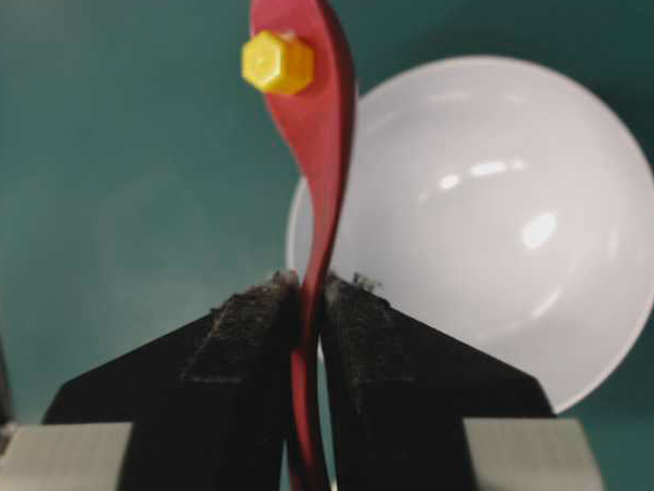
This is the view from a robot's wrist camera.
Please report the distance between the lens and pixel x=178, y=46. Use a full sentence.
Pixel x=178, y=46 is at a depth of 42.8cm.
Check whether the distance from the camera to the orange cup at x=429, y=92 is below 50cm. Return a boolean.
I can't tell, because I don't see any orange cup.
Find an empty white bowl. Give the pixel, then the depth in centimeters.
x=497, y=218, 32.7cm
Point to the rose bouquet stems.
I can't find the rose bouquet stems in this picture.
